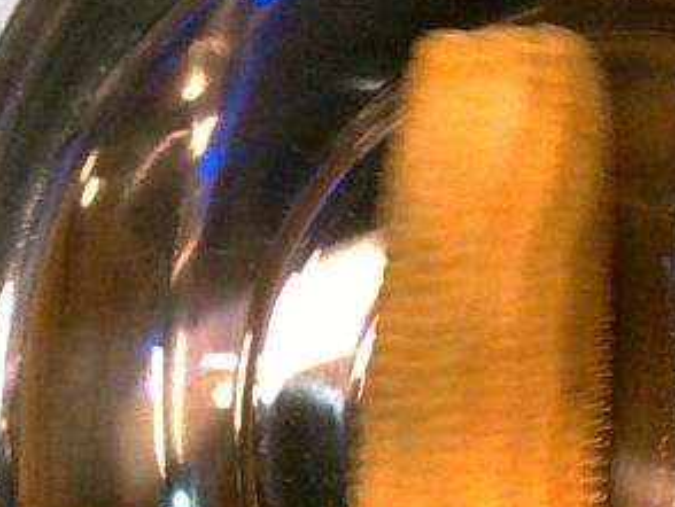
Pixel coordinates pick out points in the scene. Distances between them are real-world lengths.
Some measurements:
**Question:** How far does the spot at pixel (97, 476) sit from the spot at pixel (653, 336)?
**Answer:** About 5.4 inches

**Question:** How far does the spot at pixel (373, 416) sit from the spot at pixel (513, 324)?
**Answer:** About 1.2 inches

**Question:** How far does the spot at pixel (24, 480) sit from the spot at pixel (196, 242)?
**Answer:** About 2.8 inches

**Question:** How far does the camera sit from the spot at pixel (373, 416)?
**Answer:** About 6.8 inches

